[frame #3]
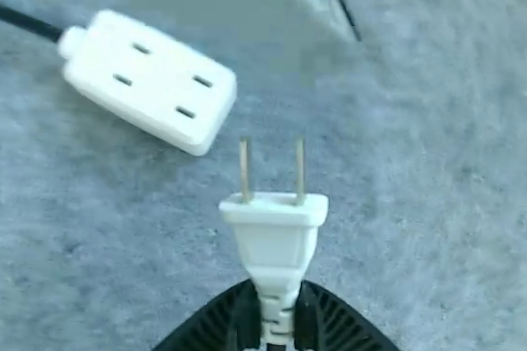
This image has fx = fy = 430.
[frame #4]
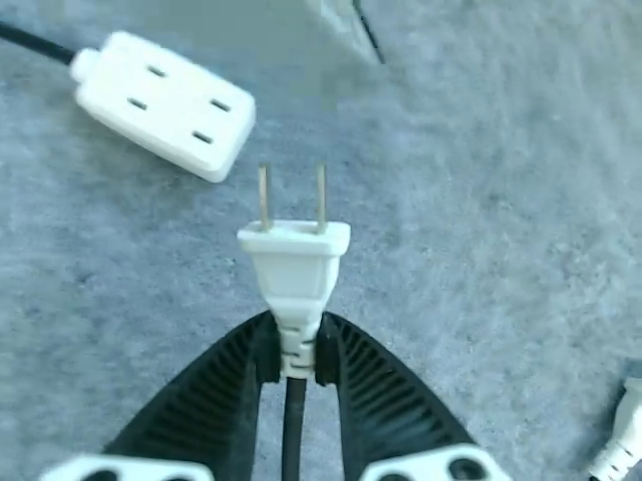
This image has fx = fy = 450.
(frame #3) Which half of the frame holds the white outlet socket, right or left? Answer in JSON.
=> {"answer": "left"}
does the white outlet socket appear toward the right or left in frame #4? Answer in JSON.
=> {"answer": "left"}
